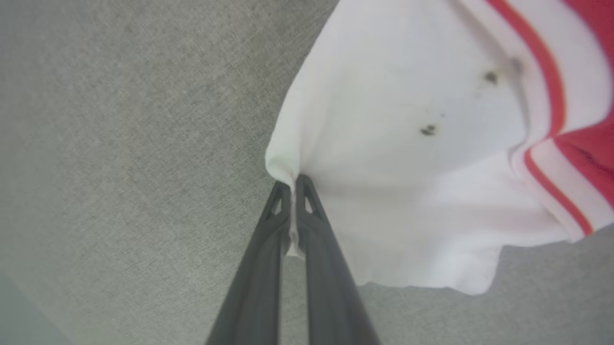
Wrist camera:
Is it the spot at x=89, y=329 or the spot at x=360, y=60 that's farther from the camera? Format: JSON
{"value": "spot at x=89, y=329"}
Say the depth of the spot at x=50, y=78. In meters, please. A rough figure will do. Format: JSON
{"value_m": 0.12}
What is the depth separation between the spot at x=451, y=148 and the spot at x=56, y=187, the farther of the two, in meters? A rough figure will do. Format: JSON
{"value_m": 0.04}
